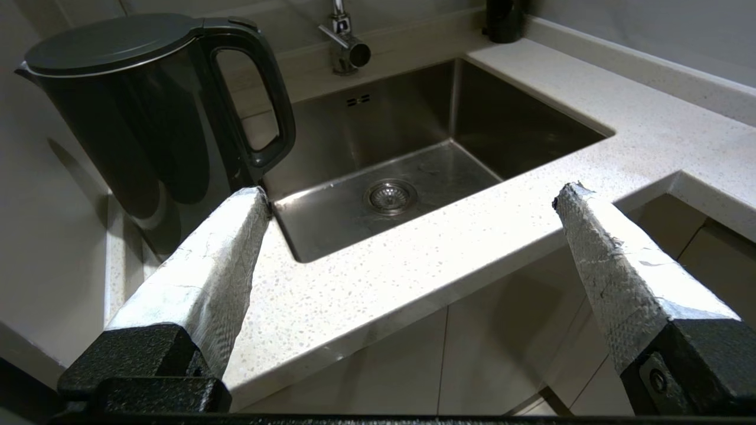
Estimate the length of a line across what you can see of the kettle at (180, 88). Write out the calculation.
Physical size ~ 18.1 cm
Edges: (90, 158), (258, 29)
Size in the image = sqrt((258 - 90)**2 + (158 - 29)**2) = 212 px
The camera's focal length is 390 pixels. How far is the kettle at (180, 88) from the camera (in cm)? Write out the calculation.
Distance = focal length * physical size / size in the image = 390 * 18.1 / 212 = 33.3 cm
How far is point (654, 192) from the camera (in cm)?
50.3
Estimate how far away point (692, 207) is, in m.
0.51
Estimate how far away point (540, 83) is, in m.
0.70
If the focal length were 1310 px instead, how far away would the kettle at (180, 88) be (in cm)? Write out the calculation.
Distance = focal length * physical size / size in the image = 1310 * 18.1 / 212 = 111.8 cm
